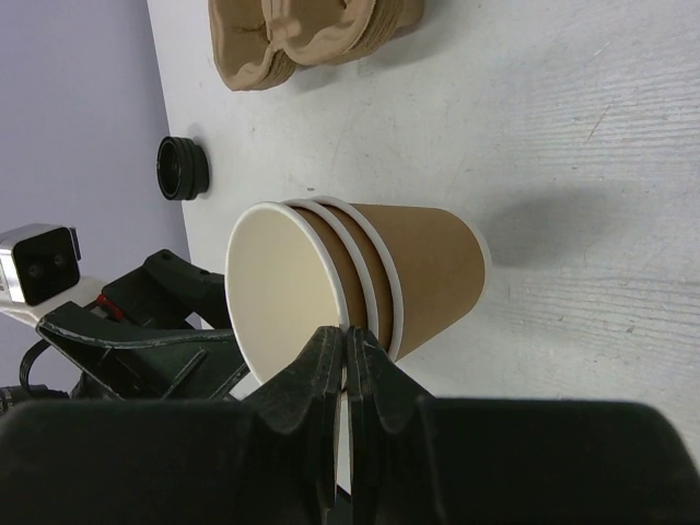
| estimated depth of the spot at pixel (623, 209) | 21.6 centimeters |
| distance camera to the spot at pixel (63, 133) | 66.7 centimeters |
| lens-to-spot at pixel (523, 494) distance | 2.8 centimeters |
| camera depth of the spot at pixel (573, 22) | 21.7 centimeters |
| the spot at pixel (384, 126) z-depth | 33.4 centimeters |
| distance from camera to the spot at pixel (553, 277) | 25.2 centimeters |
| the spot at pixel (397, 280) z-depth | 16.2 centimeters |
